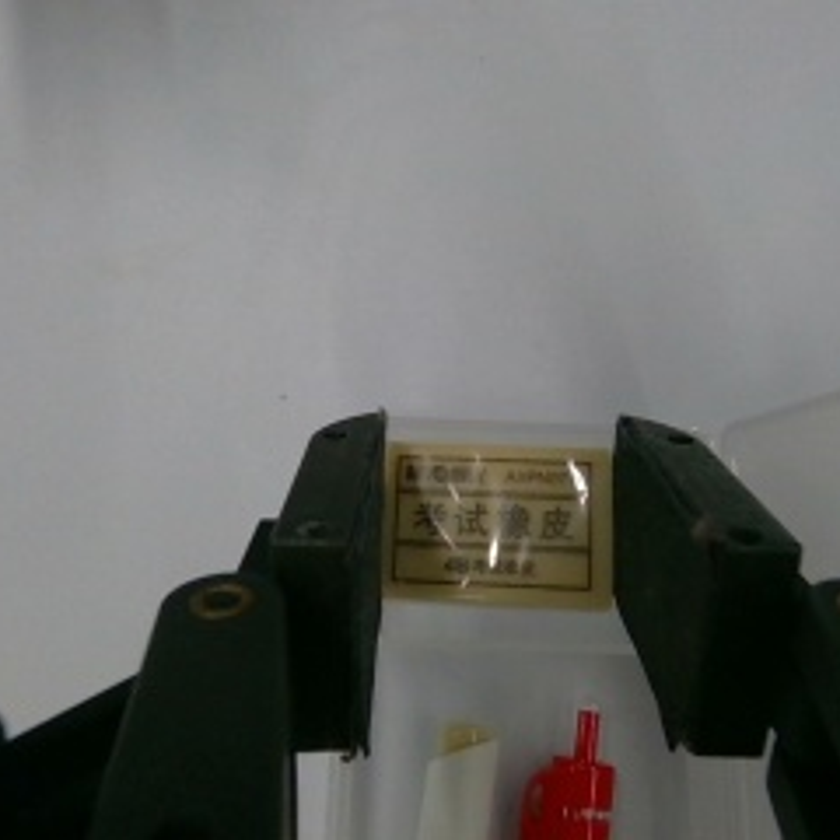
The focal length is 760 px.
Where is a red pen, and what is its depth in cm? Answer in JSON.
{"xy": [582, 782], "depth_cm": 13.8}
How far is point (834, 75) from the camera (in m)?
0.201
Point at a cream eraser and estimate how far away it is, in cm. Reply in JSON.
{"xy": [495, 533], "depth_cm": 9.7}
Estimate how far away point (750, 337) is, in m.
0.178
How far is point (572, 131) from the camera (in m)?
0.194
